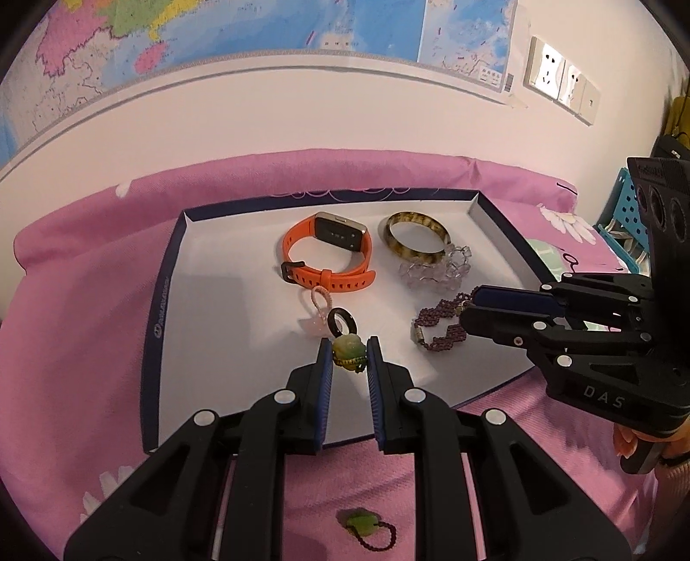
Operator: Compute the depth difference, pixel (280, 217) minus pixel (167, 411).
Robot: 11.6cm
Operator: how far is it pixel (548, 333) to pixel (368, 140)
Robot: 26.2cm
Operator: Need depth of pixel (290, 53) from the camera.
Robot: 17.9cm
Operator: checking depth order, pixel (424, 92) or pixel (548, 333) nearer the camera?
Robot: pixel (548, 333)
Operator: At what distance from the camera does pixel (368, 140) appear?
Robot: 27.1cm
